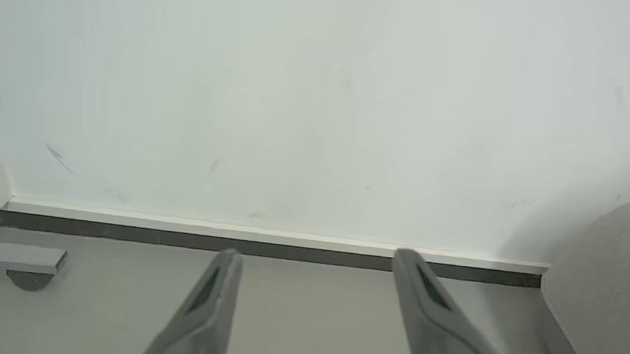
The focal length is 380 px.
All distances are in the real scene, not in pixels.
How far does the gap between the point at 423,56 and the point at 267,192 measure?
0.338 metres

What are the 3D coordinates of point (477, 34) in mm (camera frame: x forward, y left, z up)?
(564, -231, 201)

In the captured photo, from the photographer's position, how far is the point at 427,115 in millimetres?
624

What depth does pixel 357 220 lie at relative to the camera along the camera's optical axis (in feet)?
2.386

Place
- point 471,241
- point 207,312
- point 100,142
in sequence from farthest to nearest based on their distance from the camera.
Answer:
point 471,241
point 100,142
point 207,312

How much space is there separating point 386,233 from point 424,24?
1.233 ft

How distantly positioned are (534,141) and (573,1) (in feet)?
0.693

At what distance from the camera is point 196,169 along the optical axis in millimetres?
662

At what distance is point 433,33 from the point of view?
0.563m

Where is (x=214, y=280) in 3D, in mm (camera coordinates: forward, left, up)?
(92, 26, -26)

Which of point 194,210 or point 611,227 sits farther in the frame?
point 194,210

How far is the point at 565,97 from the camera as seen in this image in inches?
24.12

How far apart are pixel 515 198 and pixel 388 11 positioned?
1.371 feet

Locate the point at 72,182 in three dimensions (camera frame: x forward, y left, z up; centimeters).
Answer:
(66.8, 44.0, -0.9)

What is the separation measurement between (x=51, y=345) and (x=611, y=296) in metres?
0.834

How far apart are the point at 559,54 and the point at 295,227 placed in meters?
0.512

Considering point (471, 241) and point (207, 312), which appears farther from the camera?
point (471, 241)

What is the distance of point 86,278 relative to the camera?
2.087ft

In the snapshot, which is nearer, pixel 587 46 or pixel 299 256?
pixel 587 46

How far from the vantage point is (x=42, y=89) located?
0.584 metres

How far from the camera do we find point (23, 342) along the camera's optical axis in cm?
51.5

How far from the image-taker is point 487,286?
2.642ft

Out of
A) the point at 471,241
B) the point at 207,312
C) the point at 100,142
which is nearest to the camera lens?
the point at 207,312
